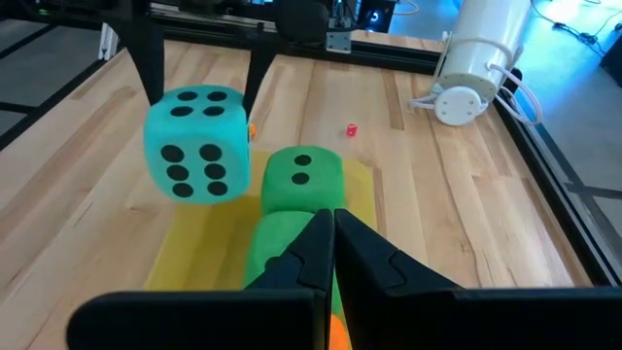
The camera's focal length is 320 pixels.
Need to know if the spot at (103, 114) is further from the camera than the spot at (579, 237). Reply YES or NO. -> YES
Given 20 cm, is the spot at (49, 217) nearer the camera than that? Reply YES or NO. -> NO
How much is the distance from the spot at (310, 127) to the spot at (440, 171)? -> 20.2 cm
How far is the spot at (113, 289) from me, looking through this camera? -> 29.6 cm
The spot at (553, 19) or the spot at (310, 127): which one is farther away from the camera? -> the spot at (553, 19)
How much distance lies between the spot at (113, 289) and the spot at (579, 237), point to point? -> 51.3 cm
